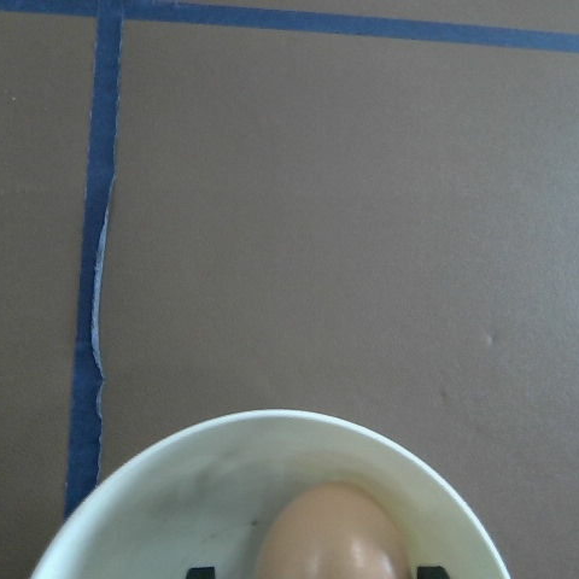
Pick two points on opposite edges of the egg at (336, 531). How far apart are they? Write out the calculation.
Real size ≈ 3.7 cm
Endpoints: (269, 531), (398, 531)
Size in pixels = 398 - 269 = 129 px
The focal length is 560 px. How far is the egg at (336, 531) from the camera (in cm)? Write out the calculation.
Depth = focal length × real size / size in pixels = 560 × 3.7 / 129 = 16.1 cm
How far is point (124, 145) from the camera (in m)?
0.208
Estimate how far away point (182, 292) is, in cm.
19.6
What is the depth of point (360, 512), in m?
0.161
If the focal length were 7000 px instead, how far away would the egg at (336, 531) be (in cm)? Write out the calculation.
Depth = focal length × real size / size in pixels = 7000 × 3.7 / 129 = 200.8 cm
